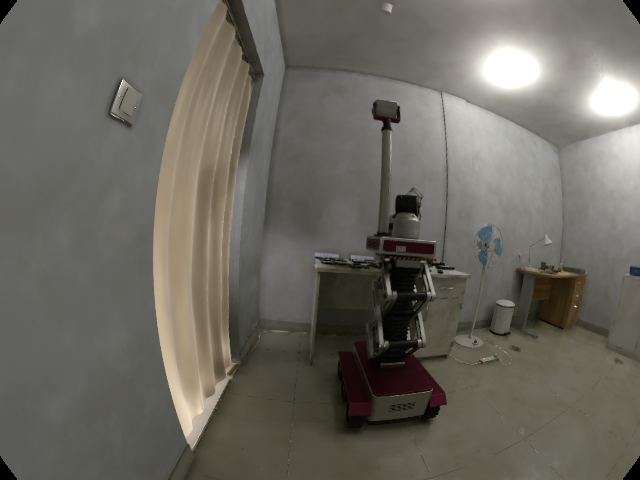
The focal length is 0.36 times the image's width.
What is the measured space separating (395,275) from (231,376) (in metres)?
1.202

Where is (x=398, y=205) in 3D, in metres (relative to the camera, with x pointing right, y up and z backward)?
(0.402, 0.177, -1.137)

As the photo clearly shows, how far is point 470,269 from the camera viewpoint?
7.044 ft

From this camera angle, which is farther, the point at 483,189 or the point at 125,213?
the point at 483,189

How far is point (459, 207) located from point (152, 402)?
2.666 meters

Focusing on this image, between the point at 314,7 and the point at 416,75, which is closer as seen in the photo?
the point at 314,7

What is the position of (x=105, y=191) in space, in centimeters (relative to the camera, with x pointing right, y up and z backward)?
(-45.0, 10.2, -33.4)

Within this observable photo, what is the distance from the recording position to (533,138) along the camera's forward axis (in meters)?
2.112

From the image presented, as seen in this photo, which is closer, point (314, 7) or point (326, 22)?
point (314, 7)

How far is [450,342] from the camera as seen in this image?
1.571 m

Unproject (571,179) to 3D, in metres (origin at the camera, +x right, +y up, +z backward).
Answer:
(3.811, 0.917, -1.938)

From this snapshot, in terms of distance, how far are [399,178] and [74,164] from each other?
2.239 metres

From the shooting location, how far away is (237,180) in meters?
1.374

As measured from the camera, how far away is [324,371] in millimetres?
1471

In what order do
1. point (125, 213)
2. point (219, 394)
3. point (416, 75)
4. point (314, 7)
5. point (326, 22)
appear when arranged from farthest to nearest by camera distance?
point (416, 75) → point (326, 22) → point (314, 7) → point (219, 394) → point (125, 213)

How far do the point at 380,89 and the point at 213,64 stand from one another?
185.8 centimetres

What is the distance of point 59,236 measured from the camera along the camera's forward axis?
220mm

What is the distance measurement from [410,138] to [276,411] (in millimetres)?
2487

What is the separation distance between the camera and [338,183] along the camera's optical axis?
80.94 inches

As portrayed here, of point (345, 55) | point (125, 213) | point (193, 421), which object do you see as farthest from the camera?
point (345, 55)

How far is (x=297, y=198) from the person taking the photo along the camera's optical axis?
6.727ft

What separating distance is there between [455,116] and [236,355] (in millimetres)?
3097

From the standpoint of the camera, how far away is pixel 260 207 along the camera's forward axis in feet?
6.115
